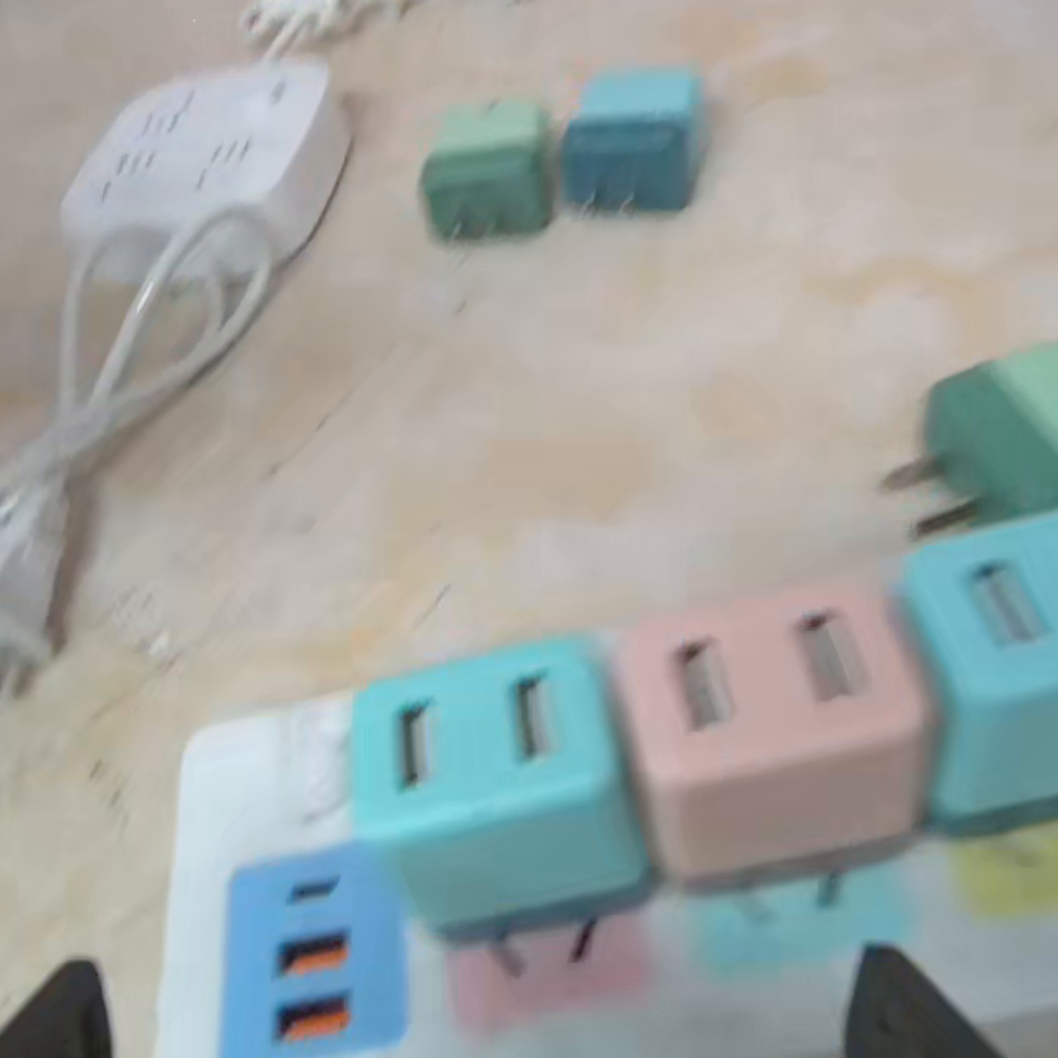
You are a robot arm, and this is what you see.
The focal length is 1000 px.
Using top-left origin pixel coordinates, which of the blue cube plug at (631, 154) or the blue socket block at (492, 805) has the maximum vertical coordinate?
Answer:
the blue socket block
Would a student be correct in claiming the camera is closer to the blue socket block at (492, 805) than to the blue cube plug at (631, 154)?
Answer:
yes
